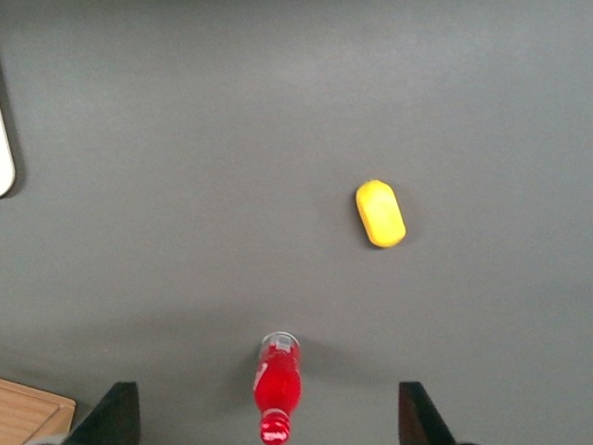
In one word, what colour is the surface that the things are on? Grey
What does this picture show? A small red bottle and a rounded yellow object lie on a plain grey surface, with a wooden item and a white item partly in view at the left edge and two dark gripper fingers at the bottom.
which is deeper the point at (380,214) or the spot at (550,407) the spot at (550,407)
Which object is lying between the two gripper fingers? The red bottle
